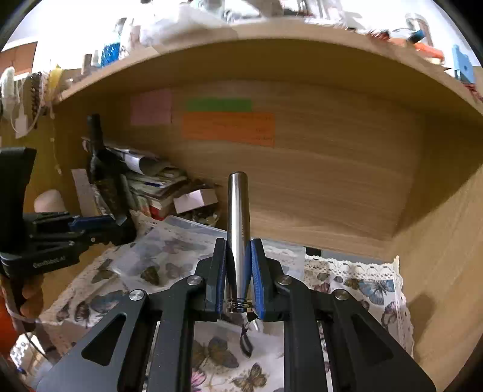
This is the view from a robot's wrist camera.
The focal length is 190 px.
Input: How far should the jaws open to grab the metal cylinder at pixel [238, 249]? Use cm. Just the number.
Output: 1.5
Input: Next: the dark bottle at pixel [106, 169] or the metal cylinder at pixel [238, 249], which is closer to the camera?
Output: metal cylinder
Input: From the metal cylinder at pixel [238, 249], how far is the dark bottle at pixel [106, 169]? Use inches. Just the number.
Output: 12.7
